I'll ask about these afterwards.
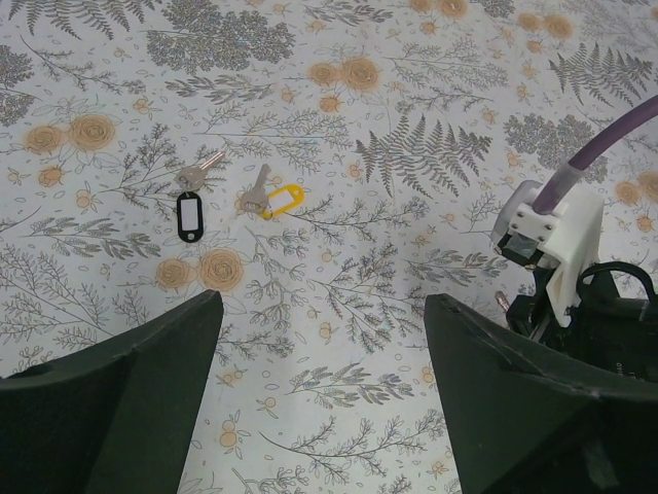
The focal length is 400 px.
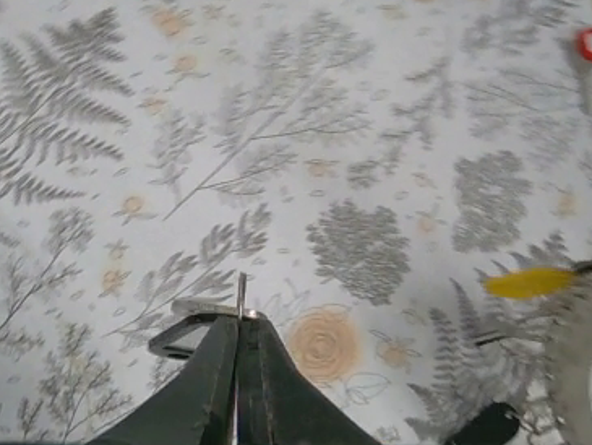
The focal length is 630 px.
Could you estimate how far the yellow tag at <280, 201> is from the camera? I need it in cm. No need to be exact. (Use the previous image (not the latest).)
38

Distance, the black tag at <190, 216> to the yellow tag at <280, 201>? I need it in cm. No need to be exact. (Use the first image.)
8

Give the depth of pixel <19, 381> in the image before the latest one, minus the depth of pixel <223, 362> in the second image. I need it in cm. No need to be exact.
-4

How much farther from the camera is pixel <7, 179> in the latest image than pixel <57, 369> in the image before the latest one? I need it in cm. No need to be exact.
24

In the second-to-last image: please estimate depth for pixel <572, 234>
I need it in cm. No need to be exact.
21

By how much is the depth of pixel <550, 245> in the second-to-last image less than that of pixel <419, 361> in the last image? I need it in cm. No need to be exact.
15

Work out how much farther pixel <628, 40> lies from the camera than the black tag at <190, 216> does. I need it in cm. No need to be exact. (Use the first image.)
17

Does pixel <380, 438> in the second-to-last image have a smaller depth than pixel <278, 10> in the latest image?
Yes

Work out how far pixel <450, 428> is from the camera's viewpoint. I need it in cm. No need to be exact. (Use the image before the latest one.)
12

